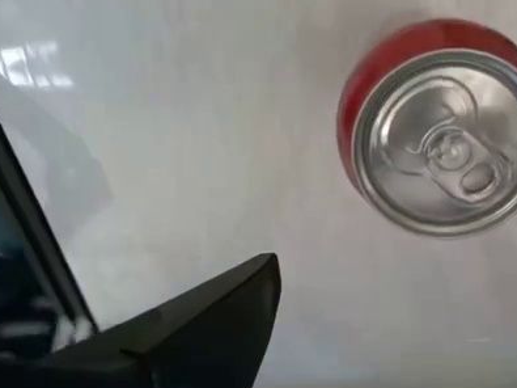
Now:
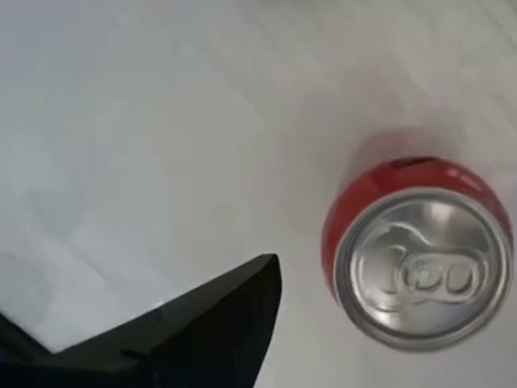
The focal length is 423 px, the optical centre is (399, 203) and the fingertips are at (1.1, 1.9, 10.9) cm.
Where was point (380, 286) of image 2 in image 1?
[403, 134]
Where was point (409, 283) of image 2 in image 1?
[430, 150]
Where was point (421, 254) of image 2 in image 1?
[461, 128]
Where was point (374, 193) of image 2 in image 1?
[440, 41]
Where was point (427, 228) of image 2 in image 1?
[480, 106]
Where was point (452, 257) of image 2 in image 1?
[486, 153]
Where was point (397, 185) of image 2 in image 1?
[466, 43]
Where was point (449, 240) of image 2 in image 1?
[492, 132]
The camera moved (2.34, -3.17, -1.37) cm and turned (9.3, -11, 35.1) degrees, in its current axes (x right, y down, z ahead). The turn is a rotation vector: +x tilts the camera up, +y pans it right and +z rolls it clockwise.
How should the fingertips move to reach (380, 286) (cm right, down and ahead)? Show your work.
Match in image 1: (403, 134)
Lens distortion: small
With the camera's turn undone = (403, 134) rotated by (-9.3, 11, -35.1) degrees = (460, 185)
Shift in y = 185 − 286 = -101 px
Pixels from centre = 185 − 203 = -18 px
Depth = (focal length × move down − pixels from centre × move ahead) ÷ shift = (423 × (-3.17) − (-18) × (-1.37)) ÷ (-101) = (-1340.91 − 24.66) ÷ (-101) = -1365.57 ÷ (-101) = 13.5 cm
Right of the camera = (x − centre x) × depth ÷ focal length = (380 − 399) × 13.5 ÷ 423 = -0.6 cm
Down from the camera = (y − centre y) × depth ÷ focal length = (286 − 203) × 13.5 ÷ 423 = 2.6 cm
From the fingertips = (right, down, depth) − fingertips = (-0.6, 2.6, 13.5) − (1.1, 1.9, 10.9) = (-1.7, 0.7, 2.6) cm
Between the fingers? no
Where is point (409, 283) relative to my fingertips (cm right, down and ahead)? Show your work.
Match in image 1: (430, 150)
Lens distortion: small
With the camera's turn undone = (430, 150) rotated by (-9.3, 11, -35.1) degrees = (491, 182)
Shift in y = 182 − 283 = -101 px
Pixels from centre = 182 − 203 = -21 px
Depth = (focal length × move down − pixels from centre × move ahead) ÷ shift = (423 × (-3.17) − (-21) × (-1.37)) ÷ (-101) = (-1340.91 − 28.77) ÷ (-101) = -1369.68 ÷ (-101) = 13.6 cm
Right of the camera = (x − centre x) × depth ÷ focal length = (409 − 399) × 13.6 ÷ 423 = 0.3 cm
Down from the camera = (y − centre y) × depth ÷ focal length = (283 − 203) × 13.6 ÷ 423 = 2.6 cm
From the fingertips = (right, down, depth) − fingertips = (0.3, 2.6, 13.6) − (1.1, 1.9, 10.9) = (-0.8, 0.7, 2.7) cm
Between the fingers? no
